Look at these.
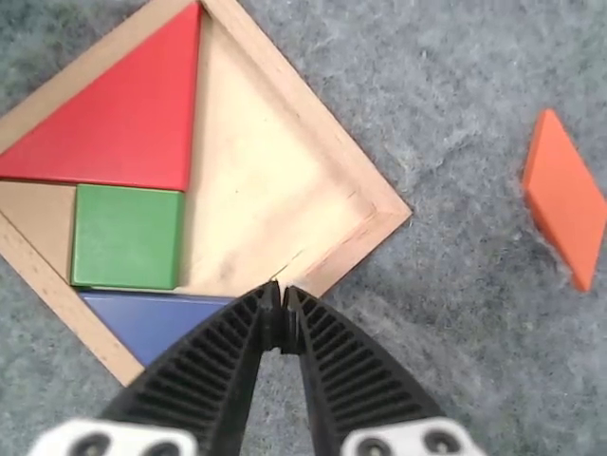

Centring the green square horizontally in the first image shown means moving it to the right.
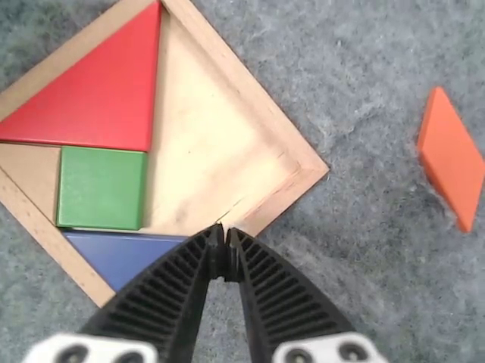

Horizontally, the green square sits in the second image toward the left.
